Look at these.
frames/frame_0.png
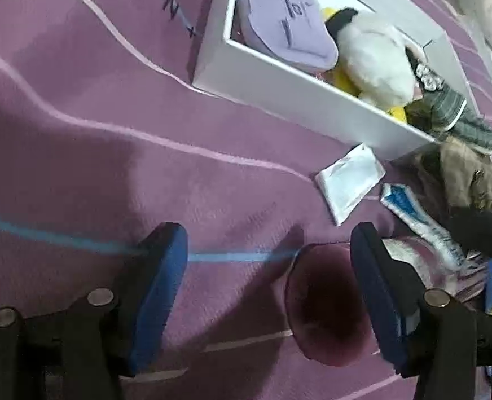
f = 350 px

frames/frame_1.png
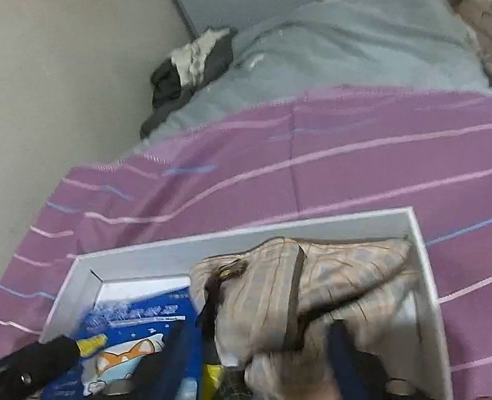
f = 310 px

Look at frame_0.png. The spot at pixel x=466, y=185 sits 19.5 centimetres from the camera.
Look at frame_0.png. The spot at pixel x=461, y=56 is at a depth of 35.9 centimetres.
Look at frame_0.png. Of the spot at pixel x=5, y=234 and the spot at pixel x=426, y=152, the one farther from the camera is the spot at pixel x=426, y=152.
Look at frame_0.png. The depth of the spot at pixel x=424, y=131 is 22.6 centimetres.
